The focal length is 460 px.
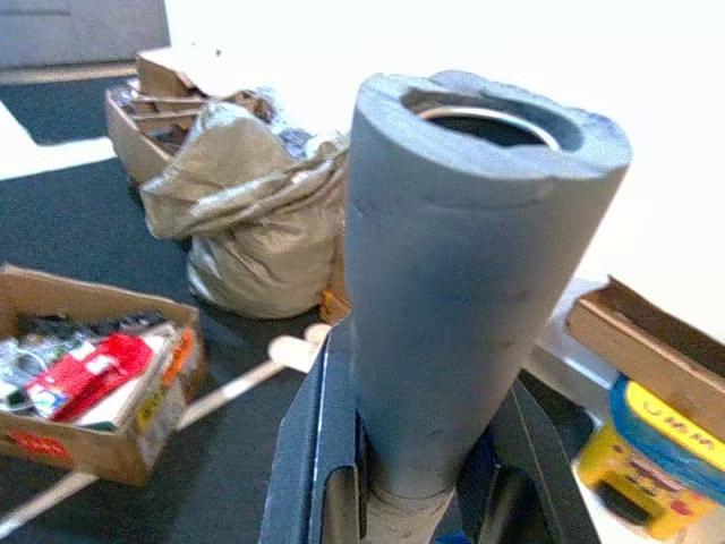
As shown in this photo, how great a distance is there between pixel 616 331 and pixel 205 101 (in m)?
1.175

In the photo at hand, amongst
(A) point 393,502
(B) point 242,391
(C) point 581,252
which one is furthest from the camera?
(B) point 242,391

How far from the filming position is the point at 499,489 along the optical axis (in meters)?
0.068

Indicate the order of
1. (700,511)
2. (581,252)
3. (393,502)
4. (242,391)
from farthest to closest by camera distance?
(242,391) → (700,511) → (393,502) → (581,252)

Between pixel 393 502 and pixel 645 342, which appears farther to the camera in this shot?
pixel 645 342

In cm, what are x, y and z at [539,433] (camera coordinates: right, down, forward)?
(2.8, 2.6, 7.2)

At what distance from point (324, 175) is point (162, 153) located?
0.570 metres

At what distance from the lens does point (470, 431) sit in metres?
0.066

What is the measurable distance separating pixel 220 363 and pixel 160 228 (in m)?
0.347

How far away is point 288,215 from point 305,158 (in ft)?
0.546

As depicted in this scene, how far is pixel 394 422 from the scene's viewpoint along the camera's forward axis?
65mm

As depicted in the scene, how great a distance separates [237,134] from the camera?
1.060 meters

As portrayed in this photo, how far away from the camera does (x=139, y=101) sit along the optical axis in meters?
1.349

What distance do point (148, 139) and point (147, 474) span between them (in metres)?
0.947

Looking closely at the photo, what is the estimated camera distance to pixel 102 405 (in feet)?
2.630

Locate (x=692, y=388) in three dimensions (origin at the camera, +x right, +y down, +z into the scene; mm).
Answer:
(562, 203, 780)

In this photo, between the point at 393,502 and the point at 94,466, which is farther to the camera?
the point at 94,466

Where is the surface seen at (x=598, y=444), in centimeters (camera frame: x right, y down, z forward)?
(48.4, 36.1, 94.0)

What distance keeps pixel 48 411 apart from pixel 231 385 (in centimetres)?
35.7

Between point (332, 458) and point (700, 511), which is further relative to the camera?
point (700, 511)

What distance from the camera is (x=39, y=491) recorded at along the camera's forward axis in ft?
2.749

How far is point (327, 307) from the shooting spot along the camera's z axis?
1.235m

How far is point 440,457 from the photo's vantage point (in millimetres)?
70
